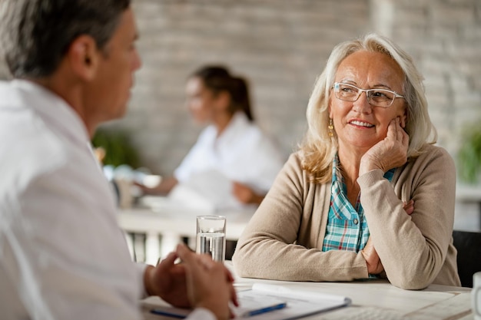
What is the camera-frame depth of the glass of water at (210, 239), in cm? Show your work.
Edge pixels: (215, 215), (215, 261)
True span across the line of sight ≈ 8.1 cm
Span in pixels = 261 - 215 = 46 px
Focal length ≈ 1200 px
Distance from the camera = focal length * true span / span in pixels = 1200 * 8.1 / 46 = 211.3 cm
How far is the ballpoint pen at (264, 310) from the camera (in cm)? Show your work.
Edge pixels: (242, 315), (286, 304)
True span across the line of sight ≈ 7.3 cm
Span in pixels = sqrt((286 - 242)^2 + (315 - 304)^2) = 45 px
Distance from the camera = focal length * true span / span in pixels = 1200 * 7.3 / 45 = 194.7 cm
